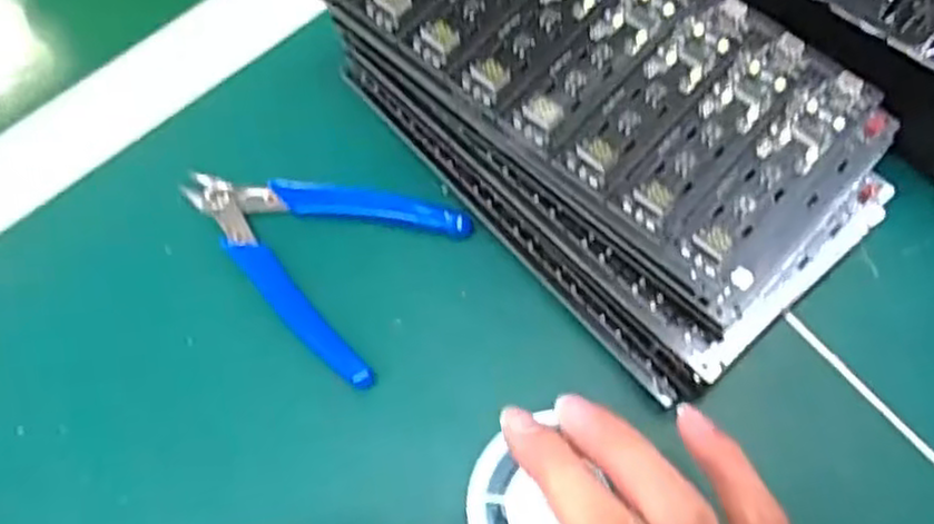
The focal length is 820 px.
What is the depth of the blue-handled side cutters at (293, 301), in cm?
34.2
